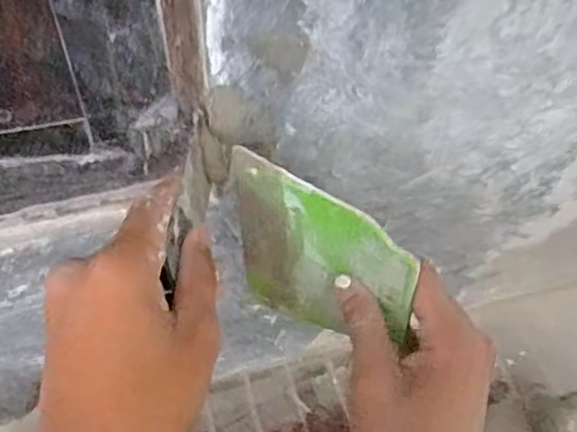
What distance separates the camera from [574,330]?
643 millimetres

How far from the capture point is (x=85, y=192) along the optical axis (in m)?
0.370

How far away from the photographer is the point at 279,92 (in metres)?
0.340

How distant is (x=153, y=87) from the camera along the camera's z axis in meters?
0.329

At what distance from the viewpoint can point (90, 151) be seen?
1.146 ft

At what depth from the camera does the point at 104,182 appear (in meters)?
0.369

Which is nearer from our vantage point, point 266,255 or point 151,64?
point 151,64

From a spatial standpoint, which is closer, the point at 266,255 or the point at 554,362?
the point at 266,255

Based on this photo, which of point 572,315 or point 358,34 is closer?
point 358,34

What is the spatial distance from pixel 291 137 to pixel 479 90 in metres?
0.128

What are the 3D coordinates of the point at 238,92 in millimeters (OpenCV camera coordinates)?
(-26, -65, 331)

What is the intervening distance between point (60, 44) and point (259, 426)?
0.383m

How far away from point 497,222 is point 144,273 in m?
0.366

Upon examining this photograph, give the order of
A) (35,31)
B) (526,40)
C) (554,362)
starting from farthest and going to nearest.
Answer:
(554,362) > (526,40) > (35,31)

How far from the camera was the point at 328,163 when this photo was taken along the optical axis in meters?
0.396

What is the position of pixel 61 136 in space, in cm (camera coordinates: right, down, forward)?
(-12.1, -4.3, 33.6)

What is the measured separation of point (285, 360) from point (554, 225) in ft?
0.912

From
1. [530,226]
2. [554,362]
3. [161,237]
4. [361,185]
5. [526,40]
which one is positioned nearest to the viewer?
[161,237]

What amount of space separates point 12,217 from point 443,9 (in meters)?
0.270

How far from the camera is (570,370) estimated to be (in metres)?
0.607

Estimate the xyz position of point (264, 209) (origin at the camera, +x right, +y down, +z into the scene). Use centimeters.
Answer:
(-1.3, -0.3, 32.9)

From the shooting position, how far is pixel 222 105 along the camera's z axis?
333mm

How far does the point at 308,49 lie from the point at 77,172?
148mm
